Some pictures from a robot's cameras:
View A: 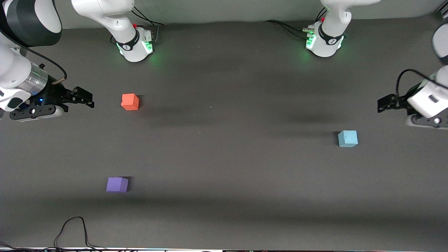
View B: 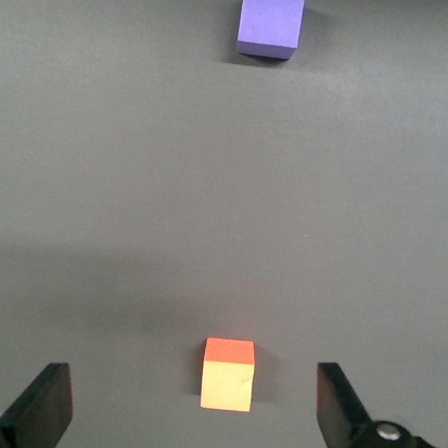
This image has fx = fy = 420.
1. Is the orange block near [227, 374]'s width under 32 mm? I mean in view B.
no
